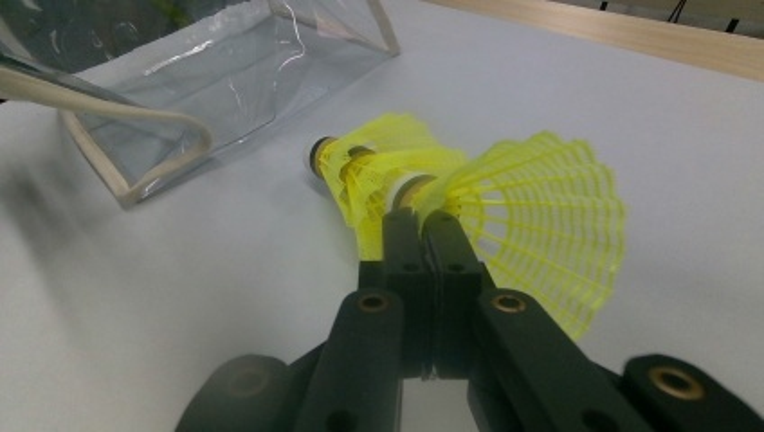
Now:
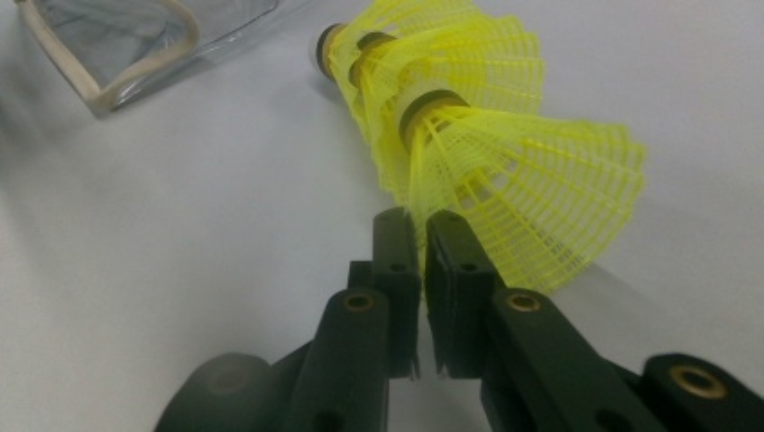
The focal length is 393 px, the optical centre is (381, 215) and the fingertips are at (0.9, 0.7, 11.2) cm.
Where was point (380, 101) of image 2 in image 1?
[365, 193]
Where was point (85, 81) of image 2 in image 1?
[116, 180]
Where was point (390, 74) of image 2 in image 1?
[375, 175]
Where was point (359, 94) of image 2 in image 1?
[345, 187]
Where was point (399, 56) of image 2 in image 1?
[382, 163]
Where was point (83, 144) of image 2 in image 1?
[112, 231]
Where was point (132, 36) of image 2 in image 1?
[156, 138]
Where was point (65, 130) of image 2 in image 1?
[97, 219]
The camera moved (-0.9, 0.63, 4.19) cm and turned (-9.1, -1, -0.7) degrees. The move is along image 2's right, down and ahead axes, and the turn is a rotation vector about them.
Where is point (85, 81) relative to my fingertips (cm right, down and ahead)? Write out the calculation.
Match in image 1: (116, 180)
Lens distortion: small
Without the rotation = (116, 180) rotated by (9.1, 1, 0.7) degrees = (120, 113)
Shift in x = 120 - 85 = 35 px
Pixels from centre = 120 - 381 = -261 px
Depth = (focal length * move right - pixels from centre * move ahead) / shift = (393 * (-0.9) - (-261) * 4.19) / 35 = (-353.7 - (-1093.59)) / 35 = 739.89 / 35 = 21.1 cm
Right of the camera: about -16.1 cm
Down from the camera: about -7.2 cm
From the fingertips = (right, down, depth) - fingertips = (-16.1, -7.2, 21.1) - (0.9, 0.7, 11.2) = (-17.0, -7.9, 9.9) cm
Between the fingers? no
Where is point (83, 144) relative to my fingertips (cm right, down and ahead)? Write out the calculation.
Match in image 1: (112, 231)
Lens distortion: small
Without the rotation = (112, 231) rotated by (9.1, 1, 0.7) degrees = (120, 165)
Shift in x = 120 - 83 = 37 px
Pixels from centre = 120 - 381 = -261 px
Depth = (focal length * move right - pixels from centre * move ahead) / shift = (393 * (-0.9) - (-261) * 4.19) / 37 = (-353.7 - (-1093.59)) / 37 = 739.89 / 37 = 20.0 cm
Right of the camera: about -15.4 cm
Down from the camera: about -3.6 cm
From the fingertips = (right, down, depth) - fingertips = (-15.4, -3.6, 20.0) - (0.9, 0.7, 11.2) = (-16.3, -4.3, 8.8) cm
Between the fingers? no
